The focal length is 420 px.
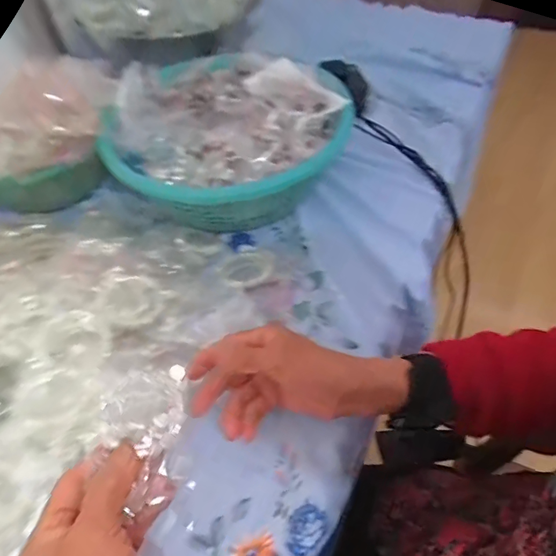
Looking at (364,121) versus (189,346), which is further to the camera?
(364,121)

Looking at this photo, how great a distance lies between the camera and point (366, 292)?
448 mm

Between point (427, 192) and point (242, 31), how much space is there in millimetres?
507

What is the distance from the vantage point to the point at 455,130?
24.67 inches

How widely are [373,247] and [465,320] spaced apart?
0.28m

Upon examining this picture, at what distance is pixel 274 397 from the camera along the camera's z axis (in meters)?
0.36

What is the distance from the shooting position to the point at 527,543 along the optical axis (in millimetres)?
238

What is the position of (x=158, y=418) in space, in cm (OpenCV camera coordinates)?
(-8.4, 9.9, 29.5)

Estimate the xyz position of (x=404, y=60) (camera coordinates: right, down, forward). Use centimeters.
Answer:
(23.7, -40.9, 78.6)

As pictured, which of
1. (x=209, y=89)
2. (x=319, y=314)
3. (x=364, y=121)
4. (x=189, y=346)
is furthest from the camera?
(x=364, y=121)

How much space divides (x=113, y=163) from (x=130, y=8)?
12.70 inches

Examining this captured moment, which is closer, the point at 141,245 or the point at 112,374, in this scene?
the point at 112,374

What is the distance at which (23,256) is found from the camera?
1.485ft

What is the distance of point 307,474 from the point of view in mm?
346

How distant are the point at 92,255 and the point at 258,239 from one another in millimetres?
188

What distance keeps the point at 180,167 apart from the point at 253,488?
0.33 m

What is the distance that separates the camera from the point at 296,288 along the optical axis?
46.7 cm

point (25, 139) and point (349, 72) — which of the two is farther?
point (349, 72)

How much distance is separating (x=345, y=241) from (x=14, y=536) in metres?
0.40

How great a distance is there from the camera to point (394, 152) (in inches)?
22.53

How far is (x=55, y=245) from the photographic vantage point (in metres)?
0.46

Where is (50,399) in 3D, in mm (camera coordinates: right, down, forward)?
(-192, 102, 352)

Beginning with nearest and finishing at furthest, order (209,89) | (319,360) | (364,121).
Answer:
(319,360), (209,89), (364,121)
